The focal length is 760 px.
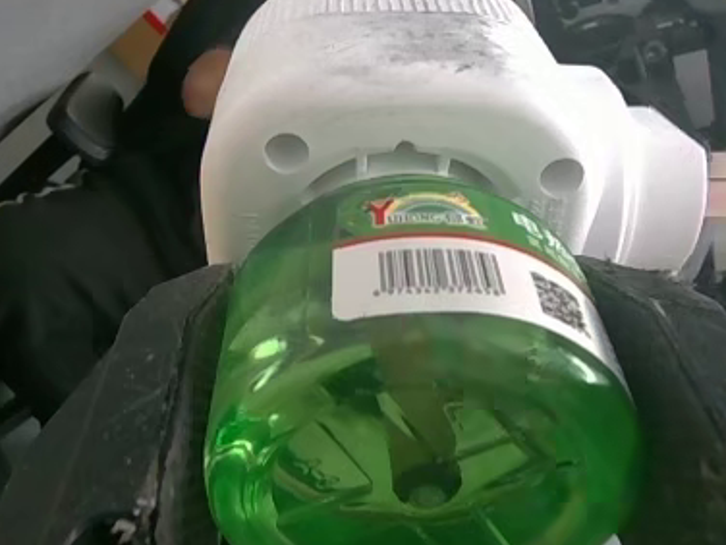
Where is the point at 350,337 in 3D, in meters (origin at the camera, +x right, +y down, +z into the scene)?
(-0.001, 0.005, 0.067)

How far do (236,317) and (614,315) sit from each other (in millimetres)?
39

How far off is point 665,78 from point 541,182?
0.09 m

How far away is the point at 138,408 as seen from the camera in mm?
68

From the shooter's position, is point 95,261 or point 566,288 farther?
point 95,261

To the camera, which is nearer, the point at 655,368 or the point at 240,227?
the point at 655,368

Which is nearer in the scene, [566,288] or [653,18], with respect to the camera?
[566,288]

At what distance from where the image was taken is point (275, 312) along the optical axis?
0.07 meters

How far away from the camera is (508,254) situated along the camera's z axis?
0.07 m

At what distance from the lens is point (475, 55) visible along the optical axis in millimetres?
98

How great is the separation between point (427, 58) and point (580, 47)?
0.10 m

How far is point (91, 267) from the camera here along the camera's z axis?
2.991 feet

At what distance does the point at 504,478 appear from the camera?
0.253 feet

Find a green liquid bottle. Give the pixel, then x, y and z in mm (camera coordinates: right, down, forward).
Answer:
(427,418), at (6, 13, 71)

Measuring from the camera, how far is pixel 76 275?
893 mm

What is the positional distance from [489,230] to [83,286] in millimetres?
886

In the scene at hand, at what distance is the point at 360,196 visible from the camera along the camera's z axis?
0.08 meters

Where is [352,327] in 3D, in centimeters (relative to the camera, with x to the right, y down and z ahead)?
(-0.1, 0.5, 6.7)
